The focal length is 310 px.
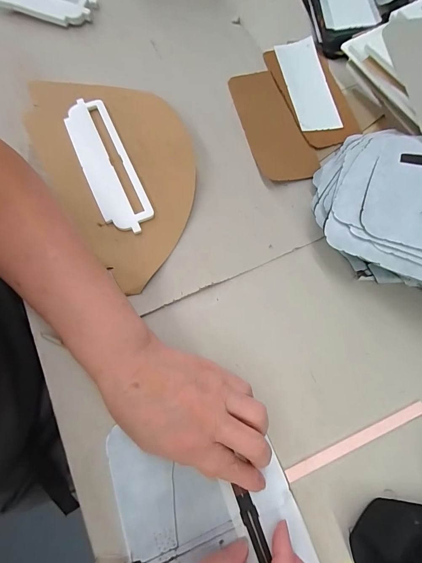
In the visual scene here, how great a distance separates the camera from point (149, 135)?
37.4cm

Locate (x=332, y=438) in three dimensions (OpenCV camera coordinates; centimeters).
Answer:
(10.5, 13.6, 26.8)

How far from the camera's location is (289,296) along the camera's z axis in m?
0.31

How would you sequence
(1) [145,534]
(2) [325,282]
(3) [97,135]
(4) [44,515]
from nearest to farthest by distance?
(1) [145,534]
(2) [325,282]
(3) [97,135]
(4) [44,515]

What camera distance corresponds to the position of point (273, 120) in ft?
1.24

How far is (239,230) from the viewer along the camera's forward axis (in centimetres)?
33.5

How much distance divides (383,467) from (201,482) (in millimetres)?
153

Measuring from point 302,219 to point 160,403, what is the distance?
233 millimetres

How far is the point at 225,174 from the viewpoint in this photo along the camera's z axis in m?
0.36

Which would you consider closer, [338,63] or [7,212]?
[7,212]

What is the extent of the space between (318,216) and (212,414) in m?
0.21

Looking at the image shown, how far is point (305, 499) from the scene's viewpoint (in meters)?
0.25

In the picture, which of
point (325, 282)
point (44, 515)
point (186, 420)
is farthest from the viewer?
point (44, 515)

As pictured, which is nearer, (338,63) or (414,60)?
(414,60)

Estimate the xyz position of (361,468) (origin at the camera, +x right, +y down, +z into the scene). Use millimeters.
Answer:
(126, 157, 261)

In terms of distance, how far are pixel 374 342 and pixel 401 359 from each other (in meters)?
0.03

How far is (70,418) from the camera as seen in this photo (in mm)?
270

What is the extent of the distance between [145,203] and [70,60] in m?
0.34

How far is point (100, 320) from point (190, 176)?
0.667 ft

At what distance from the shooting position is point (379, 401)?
280 mm

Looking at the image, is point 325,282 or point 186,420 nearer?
point 186,420

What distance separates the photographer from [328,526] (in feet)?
0.81

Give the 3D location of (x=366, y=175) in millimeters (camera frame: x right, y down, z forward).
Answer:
(148, -101, 298)
